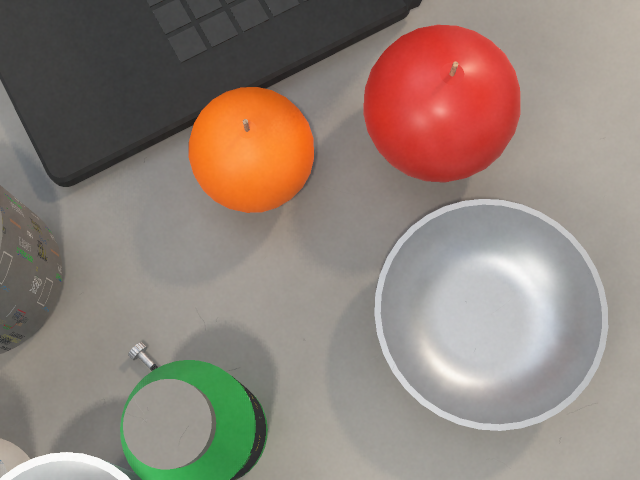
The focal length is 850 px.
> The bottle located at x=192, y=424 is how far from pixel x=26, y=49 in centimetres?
Roughly 26.7 centimeters
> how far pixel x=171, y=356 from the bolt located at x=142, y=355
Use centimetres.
Roughly 1.5 centimeters
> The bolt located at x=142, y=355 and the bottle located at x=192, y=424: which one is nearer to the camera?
The bottle
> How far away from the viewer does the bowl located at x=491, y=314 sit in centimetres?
Roughly 43.4 centimeters
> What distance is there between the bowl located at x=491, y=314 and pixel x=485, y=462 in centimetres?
Roughly 7.4 centimeters
